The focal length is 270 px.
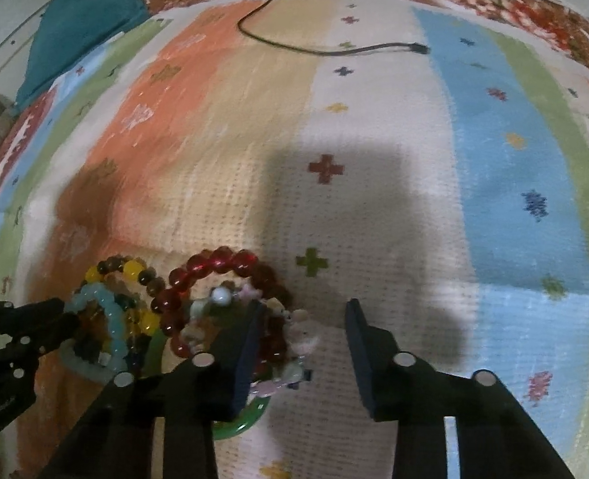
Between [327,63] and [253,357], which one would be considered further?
[327,63]

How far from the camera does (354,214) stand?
0.141m

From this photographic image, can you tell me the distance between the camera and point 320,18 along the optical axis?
0.799 ft

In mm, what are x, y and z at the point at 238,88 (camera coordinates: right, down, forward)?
(-48, -126, 202)

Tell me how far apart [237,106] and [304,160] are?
82mm

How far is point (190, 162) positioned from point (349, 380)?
165mm

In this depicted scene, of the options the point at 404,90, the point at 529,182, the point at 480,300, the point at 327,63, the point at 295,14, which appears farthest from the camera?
the point at 295,14

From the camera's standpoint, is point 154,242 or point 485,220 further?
point 154,242

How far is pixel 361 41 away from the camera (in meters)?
0.215

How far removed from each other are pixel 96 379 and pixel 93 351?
0.065 ft

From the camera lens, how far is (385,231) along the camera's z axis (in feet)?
0.441

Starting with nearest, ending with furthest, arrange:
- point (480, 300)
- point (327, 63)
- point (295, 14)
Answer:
point (480, 300) < point (327, 63) < point (295, 14)

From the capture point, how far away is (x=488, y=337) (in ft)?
0.341

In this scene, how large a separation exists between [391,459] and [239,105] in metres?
0.247

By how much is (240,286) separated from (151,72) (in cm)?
28.0

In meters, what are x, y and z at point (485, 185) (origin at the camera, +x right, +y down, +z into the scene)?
(0.118, -0.034, 0.137)

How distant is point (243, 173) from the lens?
163 mm

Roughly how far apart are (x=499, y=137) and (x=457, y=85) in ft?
0.210

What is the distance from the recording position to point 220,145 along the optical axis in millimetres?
177

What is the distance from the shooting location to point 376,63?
7.74 inches

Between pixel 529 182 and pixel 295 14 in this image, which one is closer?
pixel 529 182

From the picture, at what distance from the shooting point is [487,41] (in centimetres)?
21.5

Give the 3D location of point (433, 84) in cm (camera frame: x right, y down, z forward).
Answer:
(11.3, -13.0, 17.9)
